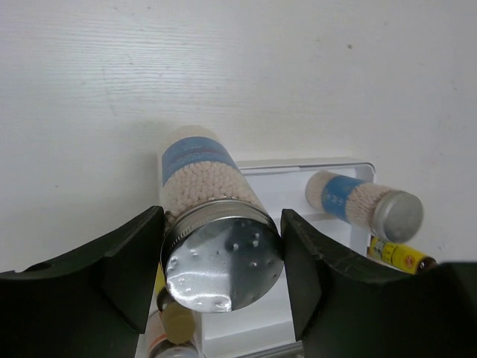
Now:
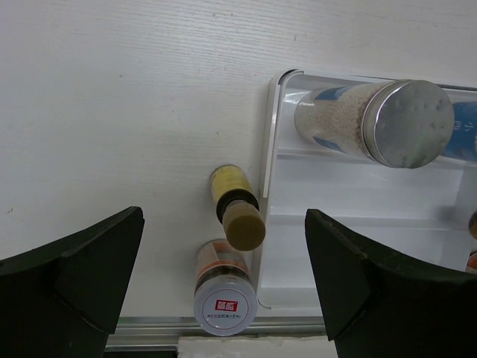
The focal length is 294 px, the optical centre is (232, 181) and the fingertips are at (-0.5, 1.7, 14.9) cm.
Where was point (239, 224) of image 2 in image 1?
[176, 328]
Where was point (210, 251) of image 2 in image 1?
[157, 323]
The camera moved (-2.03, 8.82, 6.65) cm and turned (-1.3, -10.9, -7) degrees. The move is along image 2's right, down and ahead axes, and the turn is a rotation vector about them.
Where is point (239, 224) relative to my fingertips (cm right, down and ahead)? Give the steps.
Match in image 1: (176, 328)
Lens distortion: small
Without the rotation = (176, 328) rotated by (1.3, 10.9, 7) degrees = (216, 312)
Disparity in y = 312 - 224 = 88 px
Pixels from centre = 312 - 181 = 131 px
Depth = (focal length * move down - pixels from centre * move ahead) / disparity = (294 * 8.82 - 131 * 6.65) / 88 = (2593.08 - 871.15) / 88 = 1721.93 / 88 = 19.6 cm
Right of the camera = (x - centre x) * depth / focal length = (239 - 232) * 19.6 / 294 = 0.5 cm
Down from the camera = (y - centre y) * depth / focal length = (224 - 181) * 19.6 / 294 = 2.9 cm
From the fingertips = (right, down, depth) - fingertips = (0.5, 2.9, 19.6) - (-0.5, 1.7, 14.9) = (1.0, 1.2, 4.7) cm
Between the fingers? no
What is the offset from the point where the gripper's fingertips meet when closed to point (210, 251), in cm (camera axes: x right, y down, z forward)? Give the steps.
Match in image 1: (157, 323)
Lens distortion: small
Without the rotation = (157, 323) rotated by (1.3, 10.9, 7) degrees = (199, 304)
Disparity in y = 304 - 251 = 53 px
Pixels from centre = 304 - 181 = 123 px
Depth = (focal length * move down - pixels from centre * move ahead) / disparity = (294 * 8.82 - 123 * 6.65) / 53 = (2593.08 - 817.95) / 53 = 1775.13 / 53 = 33.5 cm
Right of the camera = (x - centre x) * depth / focal length = (210 - 232) * 33.5 / 294 = -2.5 cm
Down from the camera = (y - centre y) * depth / focal length = (251 - 181) * 33.5 / 294 = 8.0 cm
From the fingertips = (right, down, depth) - fingertips = (-2.5, 8.0, 33.5) - (-0.5, 1.7, 14.9) = (-2.0, 6.3, 18.6) cm
Between the fingers? no
